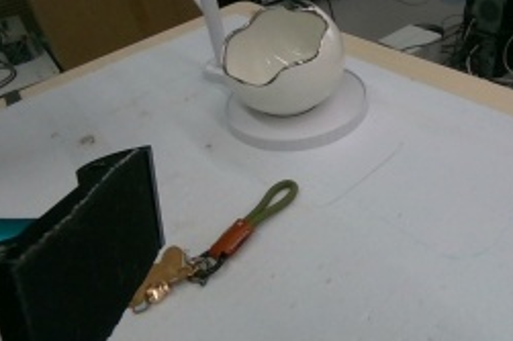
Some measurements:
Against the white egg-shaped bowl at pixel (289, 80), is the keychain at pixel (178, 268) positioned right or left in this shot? Left
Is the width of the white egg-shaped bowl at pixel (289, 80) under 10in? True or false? True
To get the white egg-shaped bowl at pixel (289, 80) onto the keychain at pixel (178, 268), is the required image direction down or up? Down
